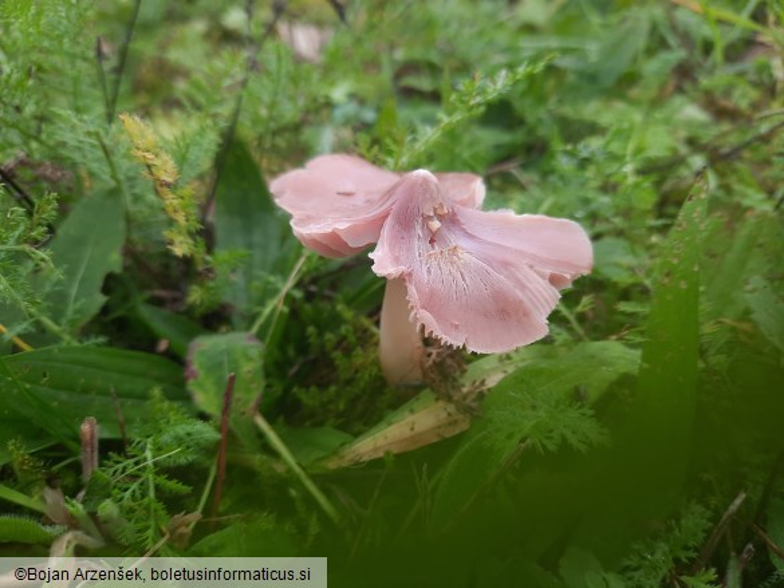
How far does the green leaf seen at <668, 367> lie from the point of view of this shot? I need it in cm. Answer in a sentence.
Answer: Measured from the camera, the green leaf seen at <668, 367> is 16.2 centimetres away.
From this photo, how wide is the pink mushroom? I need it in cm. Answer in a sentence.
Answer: Side to side, the width of the pink mushroom is about 5.3 centimetres.
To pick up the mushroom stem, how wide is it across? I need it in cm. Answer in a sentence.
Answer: For the mushroom stem, the width is 0.8 centimetres.
